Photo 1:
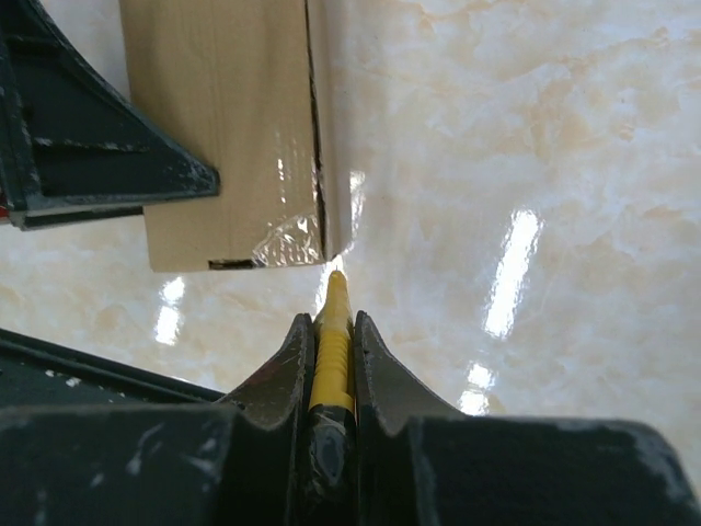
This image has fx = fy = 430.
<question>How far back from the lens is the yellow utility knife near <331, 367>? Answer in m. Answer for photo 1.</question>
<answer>0.11</answer>
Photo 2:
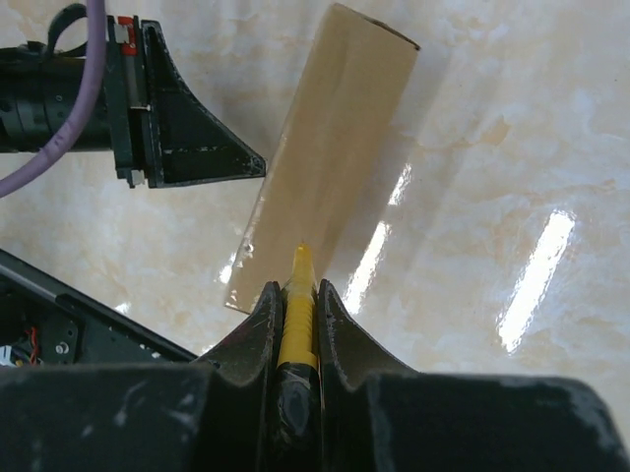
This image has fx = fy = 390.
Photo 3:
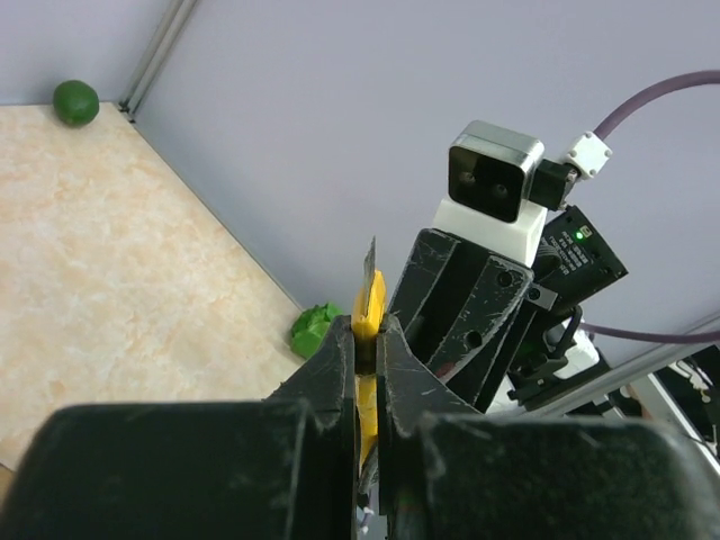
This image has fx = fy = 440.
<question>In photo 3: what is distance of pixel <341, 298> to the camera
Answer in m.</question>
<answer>0.93</answer>
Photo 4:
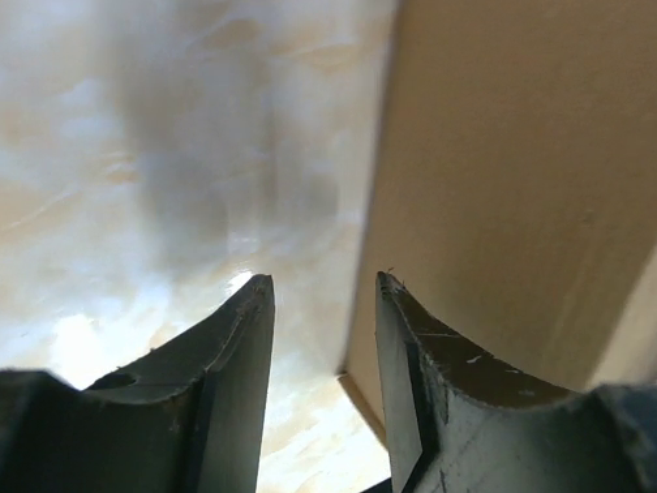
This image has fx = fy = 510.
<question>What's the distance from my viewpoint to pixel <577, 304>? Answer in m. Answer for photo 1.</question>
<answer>0.25</answer>
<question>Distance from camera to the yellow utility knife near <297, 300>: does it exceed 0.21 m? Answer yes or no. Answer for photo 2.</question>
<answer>no</answer>
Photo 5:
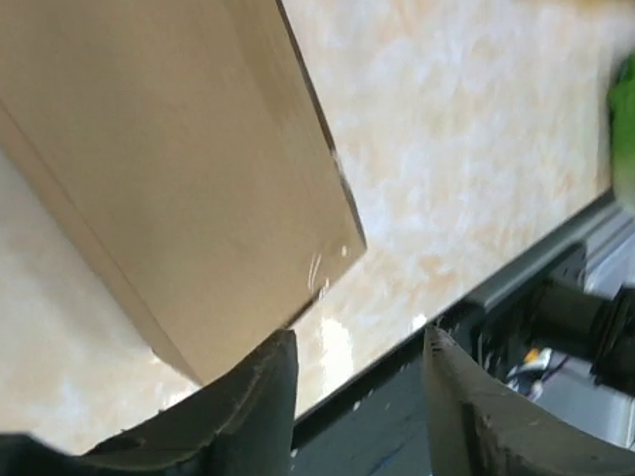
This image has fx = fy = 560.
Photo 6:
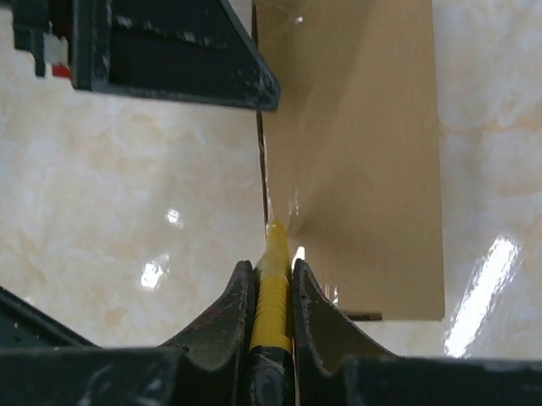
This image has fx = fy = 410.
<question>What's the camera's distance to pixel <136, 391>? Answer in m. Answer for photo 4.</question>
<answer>0.07</answer>
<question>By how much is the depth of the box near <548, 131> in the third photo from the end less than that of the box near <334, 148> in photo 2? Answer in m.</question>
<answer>0.10</answer>
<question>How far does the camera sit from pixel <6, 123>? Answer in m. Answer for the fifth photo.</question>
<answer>0.14</answer>
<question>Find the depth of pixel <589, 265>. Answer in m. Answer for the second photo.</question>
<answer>0.26</answer>
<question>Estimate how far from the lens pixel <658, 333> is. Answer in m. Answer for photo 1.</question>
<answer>0.25</answer>
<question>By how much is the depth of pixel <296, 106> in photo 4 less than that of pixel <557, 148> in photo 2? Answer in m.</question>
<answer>0.11</answer>
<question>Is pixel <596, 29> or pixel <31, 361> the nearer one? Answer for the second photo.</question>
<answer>pixel <596, 29></answer>
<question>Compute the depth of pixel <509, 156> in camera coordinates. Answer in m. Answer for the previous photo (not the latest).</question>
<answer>0.42</answer>
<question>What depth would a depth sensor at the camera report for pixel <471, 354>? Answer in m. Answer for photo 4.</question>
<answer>0.09</answer>
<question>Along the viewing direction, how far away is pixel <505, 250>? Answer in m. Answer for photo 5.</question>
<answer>0.45</answer>
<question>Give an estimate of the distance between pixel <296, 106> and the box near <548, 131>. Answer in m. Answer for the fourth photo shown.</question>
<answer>0.07</answer>
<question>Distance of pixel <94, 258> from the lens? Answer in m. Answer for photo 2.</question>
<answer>0.41</answer>
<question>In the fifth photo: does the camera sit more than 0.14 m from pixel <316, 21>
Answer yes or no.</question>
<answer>yes</answer>
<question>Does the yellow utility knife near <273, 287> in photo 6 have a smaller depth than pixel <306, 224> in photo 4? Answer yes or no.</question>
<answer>yes</answer>
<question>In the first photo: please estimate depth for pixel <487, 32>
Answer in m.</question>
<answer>0.23</answer>
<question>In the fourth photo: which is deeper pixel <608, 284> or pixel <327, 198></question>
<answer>pixel <327, 198></answer>
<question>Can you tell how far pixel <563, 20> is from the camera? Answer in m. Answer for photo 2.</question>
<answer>0.24</answer>
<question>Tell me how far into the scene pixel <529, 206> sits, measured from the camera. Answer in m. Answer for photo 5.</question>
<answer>0.46</answer>
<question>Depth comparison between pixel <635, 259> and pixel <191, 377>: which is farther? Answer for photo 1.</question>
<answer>pixel <191, 377></answer>
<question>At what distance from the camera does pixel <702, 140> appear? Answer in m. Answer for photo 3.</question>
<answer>0.62</answer>
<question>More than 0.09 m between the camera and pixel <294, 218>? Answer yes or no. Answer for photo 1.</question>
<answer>yes</answer>
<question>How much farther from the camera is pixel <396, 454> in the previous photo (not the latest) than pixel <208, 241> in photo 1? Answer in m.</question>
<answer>0.17</answer>
